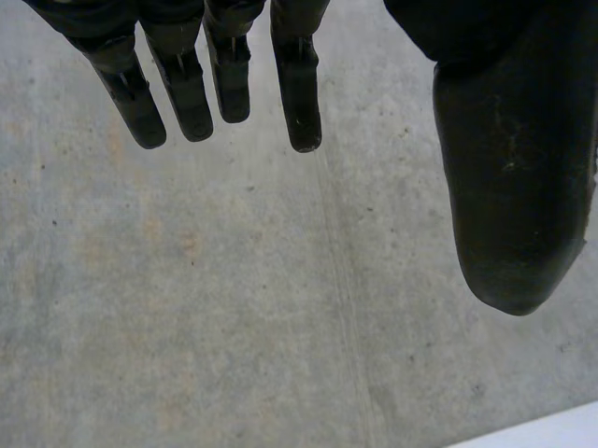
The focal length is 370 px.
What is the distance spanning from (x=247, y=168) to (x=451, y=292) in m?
0.435

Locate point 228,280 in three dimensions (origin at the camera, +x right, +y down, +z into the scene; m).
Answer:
(-0.116, 0.087, 0.598)

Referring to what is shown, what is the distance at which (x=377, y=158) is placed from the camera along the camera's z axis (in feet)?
2.281

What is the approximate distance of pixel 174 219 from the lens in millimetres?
599

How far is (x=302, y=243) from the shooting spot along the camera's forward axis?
2.083 ft

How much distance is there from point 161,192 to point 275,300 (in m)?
0.258

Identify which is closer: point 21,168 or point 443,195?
point 21,168

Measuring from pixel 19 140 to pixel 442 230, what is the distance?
0.739 meters

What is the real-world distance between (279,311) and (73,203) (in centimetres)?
37.0

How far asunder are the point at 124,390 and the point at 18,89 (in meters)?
0.511

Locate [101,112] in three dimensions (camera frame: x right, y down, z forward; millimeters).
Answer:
(-332, -192, 609)

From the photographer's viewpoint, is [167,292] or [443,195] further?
[443,195]

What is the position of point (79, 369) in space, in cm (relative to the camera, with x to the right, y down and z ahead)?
(-32.2, 20.8, 53.2)

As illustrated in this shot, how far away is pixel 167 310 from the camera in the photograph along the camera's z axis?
571 millimetres

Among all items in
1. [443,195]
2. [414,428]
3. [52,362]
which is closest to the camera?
[52,362]

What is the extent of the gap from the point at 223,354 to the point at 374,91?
560 mm

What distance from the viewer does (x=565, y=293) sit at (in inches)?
28.49

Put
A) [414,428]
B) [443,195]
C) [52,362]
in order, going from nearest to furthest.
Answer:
[52,362] → [414,428] → [443,195]

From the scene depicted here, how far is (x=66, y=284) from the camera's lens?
55.0 cm

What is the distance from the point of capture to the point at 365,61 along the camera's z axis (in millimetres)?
732

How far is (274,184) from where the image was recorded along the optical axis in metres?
0.644

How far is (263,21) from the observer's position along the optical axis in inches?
27.78

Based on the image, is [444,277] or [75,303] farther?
[444,277]
